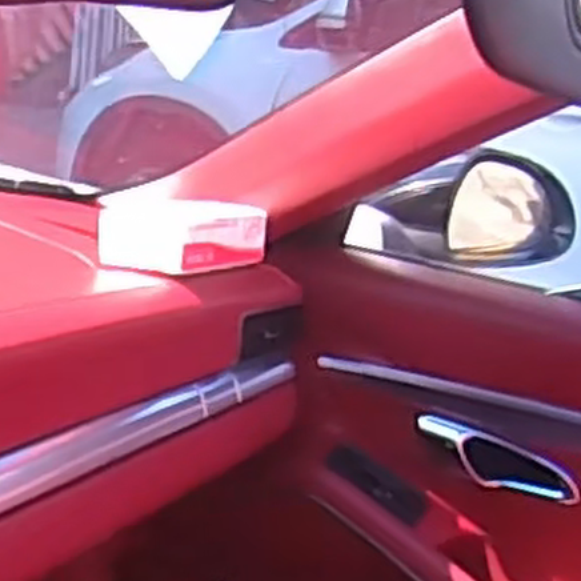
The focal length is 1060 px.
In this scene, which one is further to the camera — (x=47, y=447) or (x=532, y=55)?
(x=47, y=447)

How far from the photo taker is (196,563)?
120.2cm

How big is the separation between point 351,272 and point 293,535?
28.0cm

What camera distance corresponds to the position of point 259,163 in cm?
100.5

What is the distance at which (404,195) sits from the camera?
1205 millimetres

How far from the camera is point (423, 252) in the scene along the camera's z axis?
115.1cm

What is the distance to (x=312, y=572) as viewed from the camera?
110.9 centimetres

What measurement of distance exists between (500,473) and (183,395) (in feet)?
1.039

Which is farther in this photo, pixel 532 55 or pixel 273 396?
pixel 273 396

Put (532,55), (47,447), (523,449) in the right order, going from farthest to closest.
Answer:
(523,449) > (47,447) > (532,55)

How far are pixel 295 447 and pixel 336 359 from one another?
0.101 meters

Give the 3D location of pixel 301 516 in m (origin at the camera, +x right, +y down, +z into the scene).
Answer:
(0.011, 0.230, 1.084)

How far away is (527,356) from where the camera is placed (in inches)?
40.56

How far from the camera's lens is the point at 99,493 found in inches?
34.48

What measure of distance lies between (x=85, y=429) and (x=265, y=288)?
0.233 metres

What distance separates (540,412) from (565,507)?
91mm

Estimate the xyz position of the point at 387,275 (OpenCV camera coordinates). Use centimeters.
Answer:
(9.8, -1.6, 108.9)

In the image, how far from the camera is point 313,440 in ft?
3.513

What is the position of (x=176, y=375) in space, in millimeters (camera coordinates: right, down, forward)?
(-97, 72, 896)

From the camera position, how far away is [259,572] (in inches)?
45.93

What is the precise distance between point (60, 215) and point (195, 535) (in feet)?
1.367

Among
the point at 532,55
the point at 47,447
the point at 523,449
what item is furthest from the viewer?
the point at 523,449
